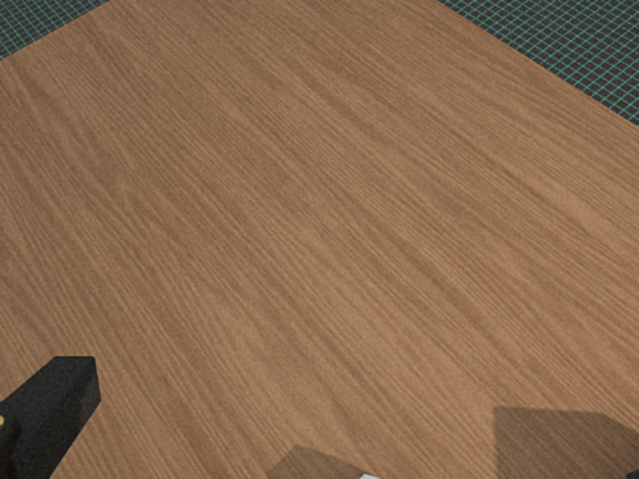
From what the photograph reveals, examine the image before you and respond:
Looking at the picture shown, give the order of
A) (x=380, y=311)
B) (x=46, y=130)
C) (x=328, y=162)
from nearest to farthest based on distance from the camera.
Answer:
(x=380, y=311), (x=328, y=162), (x=46, y=130)

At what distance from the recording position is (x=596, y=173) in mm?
415

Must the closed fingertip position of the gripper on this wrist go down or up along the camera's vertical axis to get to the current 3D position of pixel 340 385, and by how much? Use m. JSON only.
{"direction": "down", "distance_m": 0.065}

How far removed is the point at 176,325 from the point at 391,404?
0.502ft

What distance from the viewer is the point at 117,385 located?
367mm

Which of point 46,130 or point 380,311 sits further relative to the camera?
point 46,130

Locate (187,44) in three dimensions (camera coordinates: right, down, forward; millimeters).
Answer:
(-124, -182, 527)

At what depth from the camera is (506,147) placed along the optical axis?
17.09 inches

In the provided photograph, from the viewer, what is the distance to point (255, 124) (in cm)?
47.0

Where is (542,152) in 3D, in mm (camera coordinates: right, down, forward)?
(169, -66, 429)

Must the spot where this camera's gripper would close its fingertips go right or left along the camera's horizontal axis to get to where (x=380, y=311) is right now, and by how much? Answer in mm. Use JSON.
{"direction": "right", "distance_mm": 28}

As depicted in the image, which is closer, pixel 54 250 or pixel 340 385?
pixel 340 385

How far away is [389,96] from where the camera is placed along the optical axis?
47.1 cm

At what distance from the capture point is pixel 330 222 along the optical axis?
415 millimetres

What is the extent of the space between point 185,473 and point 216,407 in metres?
0.041

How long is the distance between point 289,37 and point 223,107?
0.098m

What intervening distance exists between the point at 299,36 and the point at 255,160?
0.145 metres

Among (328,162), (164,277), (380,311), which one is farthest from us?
(328,162)

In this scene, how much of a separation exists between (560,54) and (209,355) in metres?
1.454

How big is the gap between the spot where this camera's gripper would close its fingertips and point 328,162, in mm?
348

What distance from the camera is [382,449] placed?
33.2 cm

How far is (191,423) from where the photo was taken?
350 millimetres

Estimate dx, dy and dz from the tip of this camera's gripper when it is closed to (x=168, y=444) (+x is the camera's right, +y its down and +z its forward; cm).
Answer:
(-10.5, 9.9, 24.0)

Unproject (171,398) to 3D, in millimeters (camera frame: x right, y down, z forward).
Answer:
(-94, 101, 359)

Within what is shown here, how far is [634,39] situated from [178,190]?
1509mm

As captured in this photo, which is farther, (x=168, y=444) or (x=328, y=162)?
(x=328, y=162)

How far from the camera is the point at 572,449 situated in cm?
32.3
